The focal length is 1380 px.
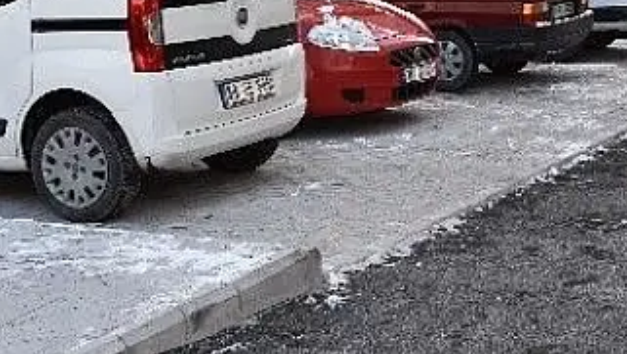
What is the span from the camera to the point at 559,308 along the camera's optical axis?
19.5 feet

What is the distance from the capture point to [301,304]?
6270 millimetres

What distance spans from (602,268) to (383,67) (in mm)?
4125

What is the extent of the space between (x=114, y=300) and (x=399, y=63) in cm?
484

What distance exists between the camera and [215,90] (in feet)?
25.5

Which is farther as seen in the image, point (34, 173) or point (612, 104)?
point (612, 104)

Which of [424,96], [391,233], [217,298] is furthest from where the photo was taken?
[424,96]

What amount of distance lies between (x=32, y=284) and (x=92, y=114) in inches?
59.9

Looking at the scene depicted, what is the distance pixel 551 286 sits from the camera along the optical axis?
6298mm

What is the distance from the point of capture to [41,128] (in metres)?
7.88

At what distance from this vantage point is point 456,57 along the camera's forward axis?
501 inches

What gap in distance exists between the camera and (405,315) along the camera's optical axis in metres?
5.99

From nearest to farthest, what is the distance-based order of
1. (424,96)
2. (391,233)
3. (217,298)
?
(217,298) → (391,233) → (424,96)

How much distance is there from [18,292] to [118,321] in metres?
0.74

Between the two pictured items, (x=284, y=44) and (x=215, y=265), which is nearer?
(x=215, y=265)

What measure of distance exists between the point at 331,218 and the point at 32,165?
1.70 m

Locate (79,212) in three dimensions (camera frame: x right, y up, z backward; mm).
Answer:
(-1282, -189, -7781)

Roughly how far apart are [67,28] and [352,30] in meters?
3.31

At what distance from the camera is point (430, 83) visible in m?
10.9

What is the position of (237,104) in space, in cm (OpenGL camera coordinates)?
(-43, 41, -794)

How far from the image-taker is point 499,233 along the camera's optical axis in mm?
7357

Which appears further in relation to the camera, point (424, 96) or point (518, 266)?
point (424, 96)

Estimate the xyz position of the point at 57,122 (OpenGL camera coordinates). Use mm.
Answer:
(-1406, 306, -7791)
